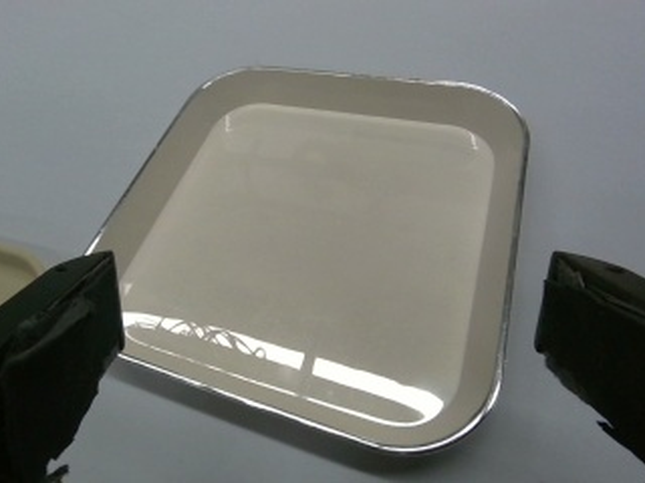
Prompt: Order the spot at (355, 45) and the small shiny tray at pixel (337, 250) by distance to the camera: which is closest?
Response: the small shiny tray at pixel (337, 250)

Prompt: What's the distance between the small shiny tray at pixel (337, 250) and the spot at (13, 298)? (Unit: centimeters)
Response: 12.2 cm

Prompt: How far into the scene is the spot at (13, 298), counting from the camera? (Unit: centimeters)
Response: 6.8 cm

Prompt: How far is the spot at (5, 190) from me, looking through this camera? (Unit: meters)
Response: 0.219 m

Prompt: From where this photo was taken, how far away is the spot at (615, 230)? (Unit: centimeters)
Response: 17.2 cm

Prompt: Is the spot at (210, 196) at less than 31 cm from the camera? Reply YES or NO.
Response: YES

